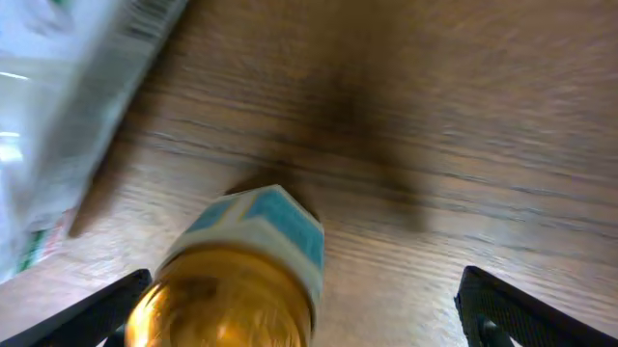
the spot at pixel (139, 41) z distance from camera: 9.0 cm
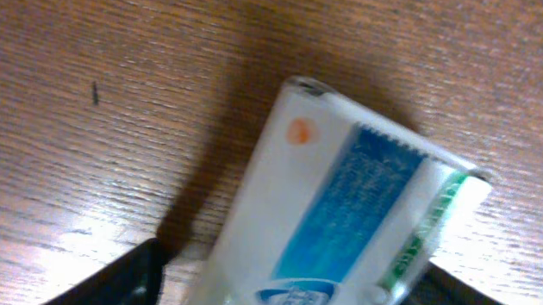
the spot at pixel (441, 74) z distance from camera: 8.0 cm
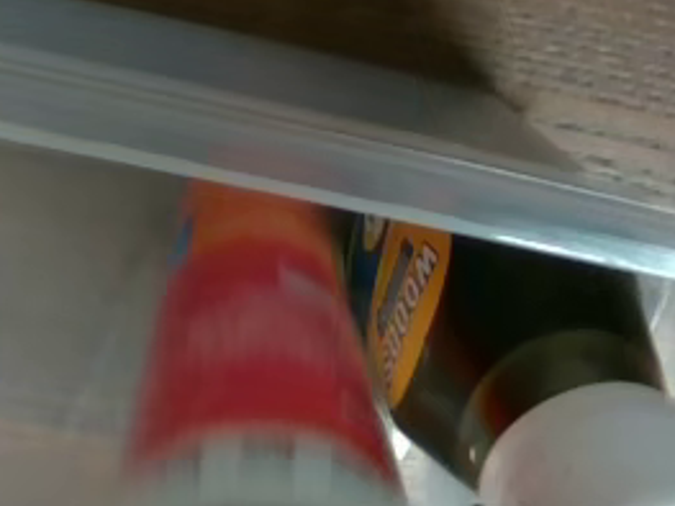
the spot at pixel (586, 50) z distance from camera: 18.7 cm
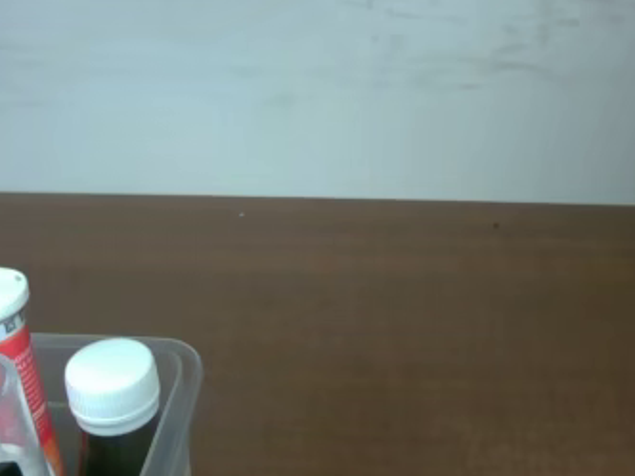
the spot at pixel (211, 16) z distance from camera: 58.5 cm
